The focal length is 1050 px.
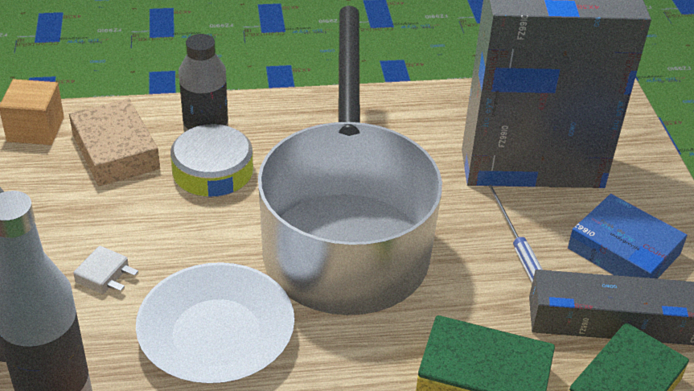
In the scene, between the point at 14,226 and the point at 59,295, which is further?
the point at 59,295

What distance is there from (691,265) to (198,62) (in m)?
0.537

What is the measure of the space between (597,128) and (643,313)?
0.701 feet

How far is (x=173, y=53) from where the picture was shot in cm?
280.2

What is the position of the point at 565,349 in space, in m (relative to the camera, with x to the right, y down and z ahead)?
(0.198, 0.139, 0.948)

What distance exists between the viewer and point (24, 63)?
9.004 feet

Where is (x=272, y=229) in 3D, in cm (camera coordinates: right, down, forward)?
(-6.7, 3.1, 94.3)

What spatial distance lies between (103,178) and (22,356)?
32.1 centimetres

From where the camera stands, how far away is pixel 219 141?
1092mm

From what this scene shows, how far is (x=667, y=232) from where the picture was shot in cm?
102.5

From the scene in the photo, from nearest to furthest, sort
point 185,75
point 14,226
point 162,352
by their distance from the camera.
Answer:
1. point 14,226
2. point 162,352
3. point 185,75

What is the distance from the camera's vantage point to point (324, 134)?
1029mm

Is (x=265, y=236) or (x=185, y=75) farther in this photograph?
(x=185, y=75)

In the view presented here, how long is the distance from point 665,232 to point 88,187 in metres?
0.584

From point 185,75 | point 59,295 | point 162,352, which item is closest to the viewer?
point 59,295

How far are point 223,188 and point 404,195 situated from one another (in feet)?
0.607

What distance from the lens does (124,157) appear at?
107.6 cm

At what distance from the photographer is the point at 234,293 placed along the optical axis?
0.972 meters

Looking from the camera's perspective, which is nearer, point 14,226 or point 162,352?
point 14,226

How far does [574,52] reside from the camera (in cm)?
99.4

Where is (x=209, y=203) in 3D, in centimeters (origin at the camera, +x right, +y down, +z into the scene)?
(-14.1, 0.8, 107.3)

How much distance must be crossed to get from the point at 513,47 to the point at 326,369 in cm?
34.8

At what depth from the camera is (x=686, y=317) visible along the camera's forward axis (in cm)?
93.2
